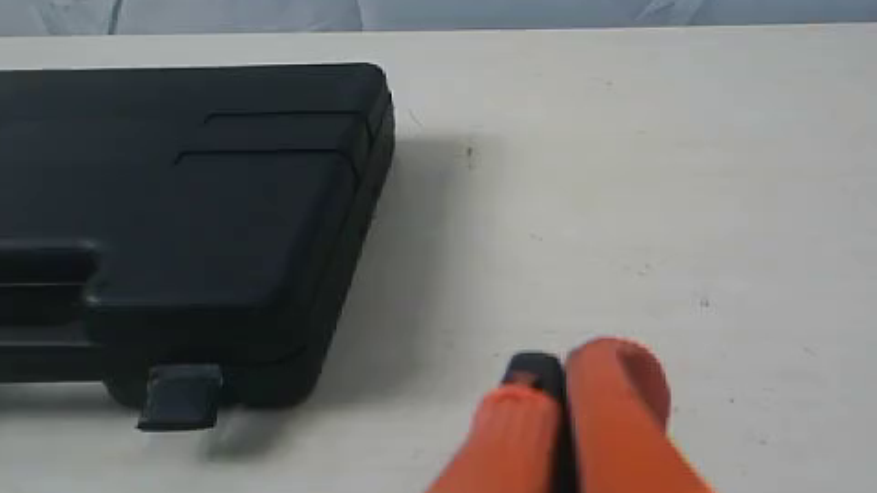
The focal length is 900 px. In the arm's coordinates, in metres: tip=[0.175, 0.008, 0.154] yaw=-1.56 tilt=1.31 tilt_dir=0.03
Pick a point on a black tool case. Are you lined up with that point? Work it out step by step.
Black tool case: at (188, 214)
Going straight down, the gripper lands: below the image
Error right in the image ≈ -0.166 m
Error up in the image ≈ 0.226 m
Image right, in the arm's axes = (cos(yaw), sin(yaw)) = (cos(-1.56), sin(-1.56)) = (0.011, -1.000)
Image up, in the arm's axes = (-sin(yaw), cos(yaw)) = (1.000, 0.011)
Move = error right · image right + error up · image up = -0.166 · (0.011, -1.000) + 0.226 · (1.000, 0.011) = (0.224, 0.168) m
New position = tip + move = (0.175, 0.008) + (0.224, 0.168) = (0.399, 0.176) m
Length of the move = √(0.224² + 0.168²) = 0.280 m
Lined up (within 0.02 m)? 0.280 ≥ 0.02, so no
